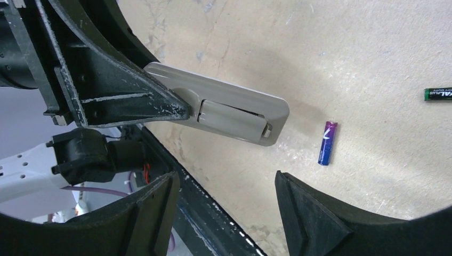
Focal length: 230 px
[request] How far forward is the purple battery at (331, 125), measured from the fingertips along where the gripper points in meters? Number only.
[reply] 0.07
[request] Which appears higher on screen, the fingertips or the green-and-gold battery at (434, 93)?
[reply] the green-and-gold battery at (434, 93)
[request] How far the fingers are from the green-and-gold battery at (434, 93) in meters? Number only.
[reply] 0.16
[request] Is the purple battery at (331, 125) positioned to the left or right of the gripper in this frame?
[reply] right
